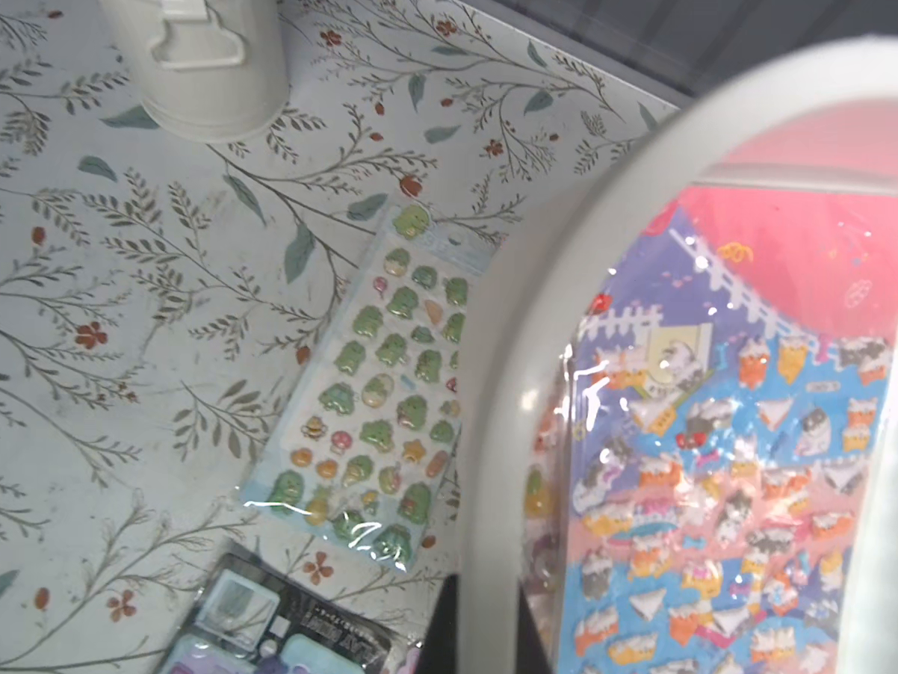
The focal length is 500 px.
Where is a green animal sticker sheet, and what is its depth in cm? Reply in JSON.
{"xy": [356, 457], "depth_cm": 27.7}
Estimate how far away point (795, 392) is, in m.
0.120
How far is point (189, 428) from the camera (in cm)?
26.3
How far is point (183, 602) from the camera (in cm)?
23.8
